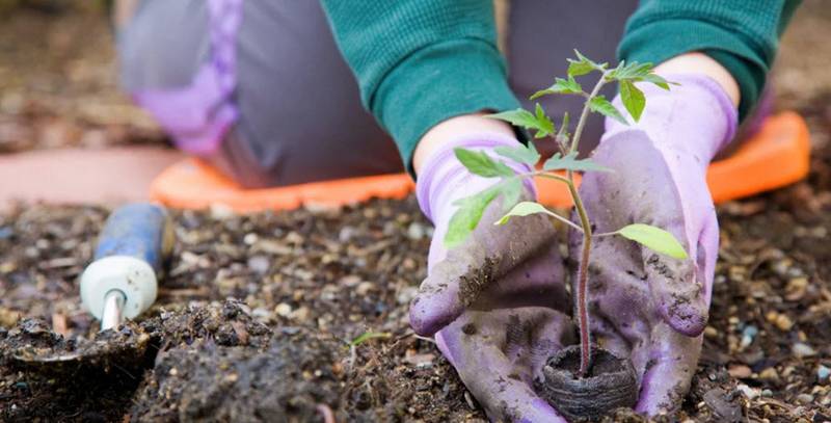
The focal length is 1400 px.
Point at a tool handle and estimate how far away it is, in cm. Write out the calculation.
Position in the image: (127, 263)
Opposite edges: (103, 327), (153, 205)
Apparent size = √((153 − 103)² + (327 − 205)²) = 132 px
Actual size ≈ 8.6 cm
Depth = focal length × actual size / apparent size = 1400 × 8.6 / 132 = 91.2 cm
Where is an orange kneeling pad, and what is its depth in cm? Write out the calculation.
Position in the image: (726, 180)
Opposite edges: (155, 195), (809, 154)
Apparent size = √((809 − 155)² + (195 − 154)²) = 655 px
Actual size ≈ 56.4 cm
Depth = focal length × actual size / apparent size = 1400 × 56.4 / 655 = 120.5 cm
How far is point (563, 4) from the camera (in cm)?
120.7
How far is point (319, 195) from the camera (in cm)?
118.3
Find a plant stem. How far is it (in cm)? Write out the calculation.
Position in the image: (587, 240)
Opposite edges: (583, 375), (604, 72)
Apparent size = √((604 − 583)² + (375 − 72)²) = 304 px
Actual size ≈ 16.0 cm
Depth = focal length × actual size / apparent size = 1400 × 16.0 / 304 = 73.7 cm
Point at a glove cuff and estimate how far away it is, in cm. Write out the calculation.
Position in the image: (685, 115)
Opposite edges: (607, 119), (738, 121)
Apparent size = √((738 − 607)² + (121 − 119)²) = 131 px
Actual size ≈ 8.1 cm
Depth = focal length × actual size / apparent size = 1400 × 8.1 / 131 = 86.6 cm
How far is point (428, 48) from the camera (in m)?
0.930
